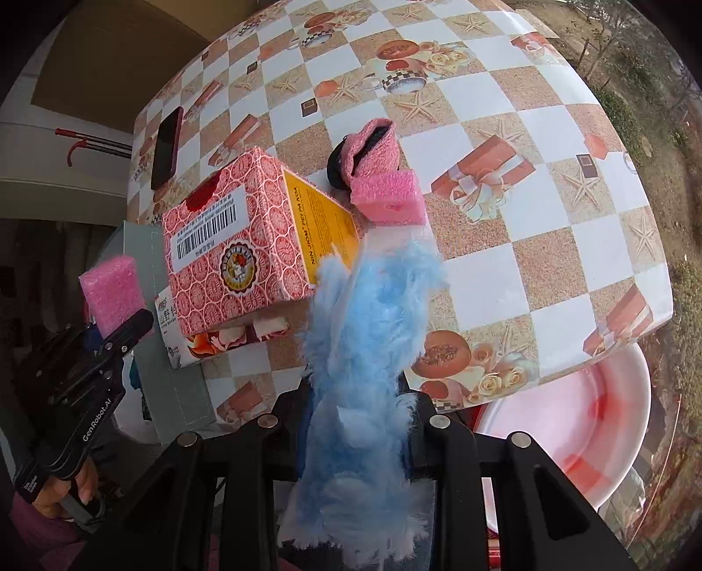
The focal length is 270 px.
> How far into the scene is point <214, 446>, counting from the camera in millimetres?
~69 millimeters
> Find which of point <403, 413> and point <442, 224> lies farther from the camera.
point <442, 224>
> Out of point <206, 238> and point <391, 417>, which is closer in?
point <391, 417>
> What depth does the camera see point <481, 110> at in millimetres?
~198 millimeters
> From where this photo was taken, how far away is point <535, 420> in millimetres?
~316 millimeters
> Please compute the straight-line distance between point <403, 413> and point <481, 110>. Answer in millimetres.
~276 millimeters
